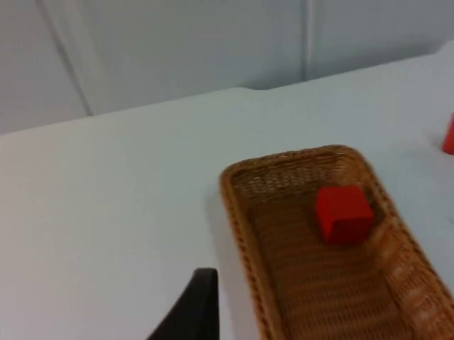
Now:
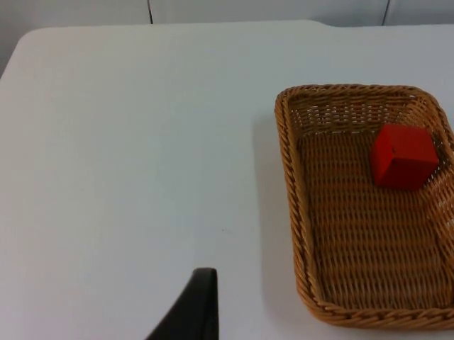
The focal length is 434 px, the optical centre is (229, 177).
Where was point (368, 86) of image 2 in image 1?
[299, 152]
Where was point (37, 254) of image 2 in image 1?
out of view
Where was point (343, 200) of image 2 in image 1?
[299, 265]
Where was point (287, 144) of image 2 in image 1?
[236, 223]
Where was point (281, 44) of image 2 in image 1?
[216, 115]
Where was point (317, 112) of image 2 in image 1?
[259, 182]
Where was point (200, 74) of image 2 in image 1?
[144, 158]
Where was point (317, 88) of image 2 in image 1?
[254, 162]
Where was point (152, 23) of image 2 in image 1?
[89, 115]
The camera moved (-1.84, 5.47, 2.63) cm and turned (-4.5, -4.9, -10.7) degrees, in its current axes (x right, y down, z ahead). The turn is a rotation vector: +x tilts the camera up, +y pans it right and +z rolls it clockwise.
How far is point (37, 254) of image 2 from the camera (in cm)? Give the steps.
In image 1: out of view, so can't triangulate
Depth by eye ~ 45.2 cm
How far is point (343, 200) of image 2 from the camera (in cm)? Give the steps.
In image 1: (299, 265)
Lens distortion: small
With the camera's turn undone = (299, 265) rotated by (4.5, 4.9, 10.7) degrees = (322, 246)
Parallax in y = 246 - 200 = 46 px
Pixels from centre = 246 - 177 = 69 px
Depth = (focal length * move down - pixels from centre * move ahead) / parallax = (434 * 5.47 - 69 * 2.63) / 46 = (2373.98 - 181.47) / 46 = 2192.51 / 46 = 47.7 cm
